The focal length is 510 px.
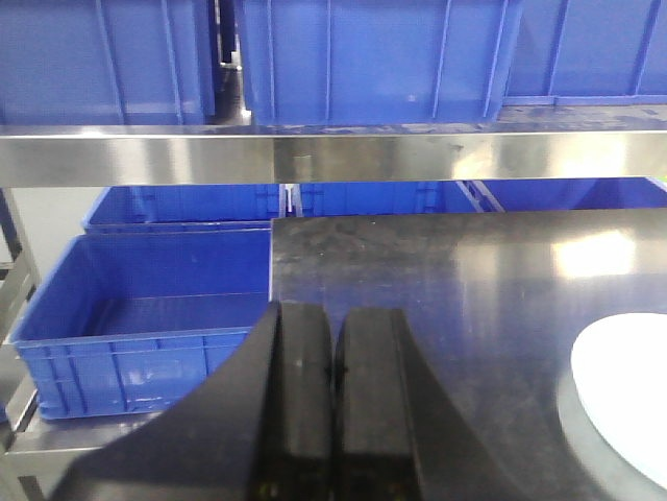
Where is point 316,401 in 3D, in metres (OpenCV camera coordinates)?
(-0.001, 0.029, 0.088)

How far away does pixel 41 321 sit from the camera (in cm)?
89.0

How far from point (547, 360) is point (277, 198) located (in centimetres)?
113.8

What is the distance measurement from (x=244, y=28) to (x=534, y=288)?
16.26 inches

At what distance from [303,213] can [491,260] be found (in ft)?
2.501

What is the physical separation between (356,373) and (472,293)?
426mm

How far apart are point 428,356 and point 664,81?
0.612m

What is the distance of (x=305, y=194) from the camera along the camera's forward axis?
4.360 ft

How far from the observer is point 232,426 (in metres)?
0.070

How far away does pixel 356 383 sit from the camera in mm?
87

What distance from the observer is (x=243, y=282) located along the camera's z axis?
1.175m

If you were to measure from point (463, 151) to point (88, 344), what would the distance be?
0.614 meters

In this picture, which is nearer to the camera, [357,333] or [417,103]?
[357,333]

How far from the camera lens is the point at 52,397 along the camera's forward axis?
83.4 centimetres

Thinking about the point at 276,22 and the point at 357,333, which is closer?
the point at 357,333

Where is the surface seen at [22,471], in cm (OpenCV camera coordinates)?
(-46.9, 38.0, 80.7)

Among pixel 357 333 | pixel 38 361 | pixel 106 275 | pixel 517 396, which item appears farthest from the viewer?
pixel 106 275

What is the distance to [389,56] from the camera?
0.602 m

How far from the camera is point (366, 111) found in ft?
2.070

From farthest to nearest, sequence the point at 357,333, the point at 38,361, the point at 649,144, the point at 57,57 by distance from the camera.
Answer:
the point at 38,361
the point at 649,144
the point at 57,57
the point at 357,333

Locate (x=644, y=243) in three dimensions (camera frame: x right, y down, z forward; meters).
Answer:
(0.359, 0.017, 0.577)

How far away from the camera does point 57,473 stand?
0.797 m

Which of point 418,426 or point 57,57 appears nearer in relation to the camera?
point 418,426
